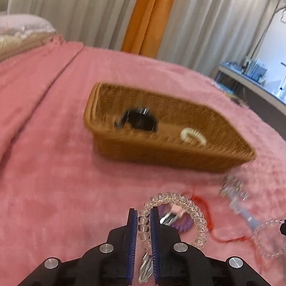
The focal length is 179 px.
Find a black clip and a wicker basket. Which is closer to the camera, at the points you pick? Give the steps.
Black clip: pixel (139, 118), depth ≈ 26.6 cm
Wicker basket: pixel (145, 149), depth ≈ 22.5 cm
Depths: 22.5 < 26.6
Closer: wicker basket
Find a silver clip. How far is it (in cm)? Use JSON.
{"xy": [146, 268], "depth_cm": 15.0}
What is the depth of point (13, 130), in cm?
20.5
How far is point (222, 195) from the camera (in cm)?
25.7
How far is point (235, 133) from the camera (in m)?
0.323
